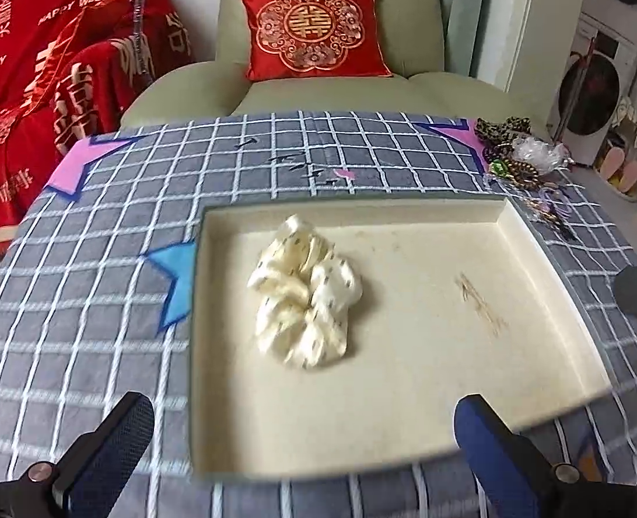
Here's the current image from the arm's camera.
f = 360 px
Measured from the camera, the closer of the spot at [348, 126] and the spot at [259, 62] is the spot at [348, 126].
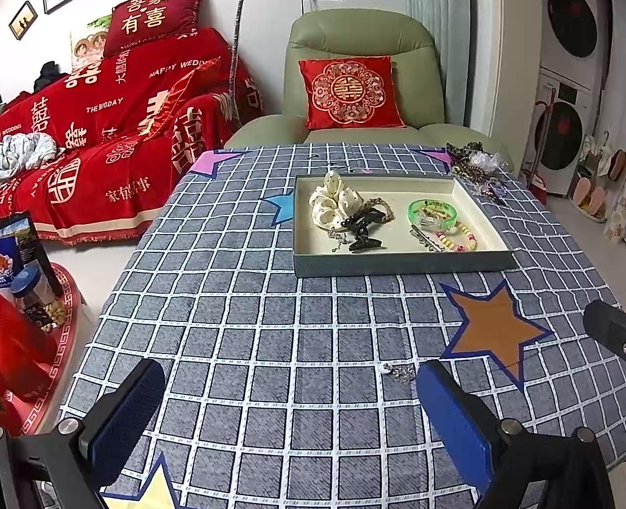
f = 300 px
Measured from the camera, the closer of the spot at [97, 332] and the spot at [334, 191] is the spot at [97, 332].
